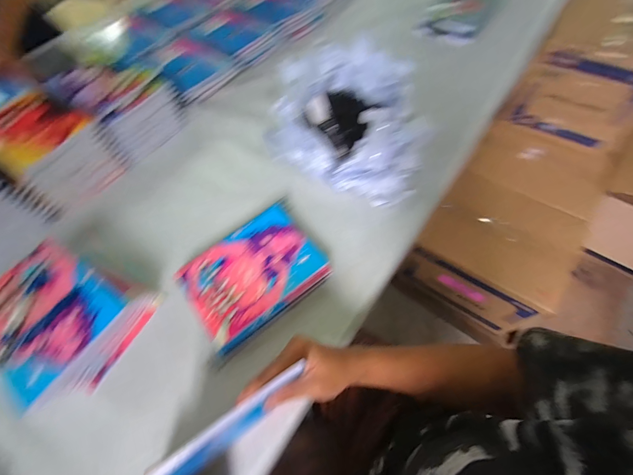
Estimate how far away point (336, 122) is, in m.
0.50
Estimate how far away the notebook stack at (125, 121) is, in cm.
61.6
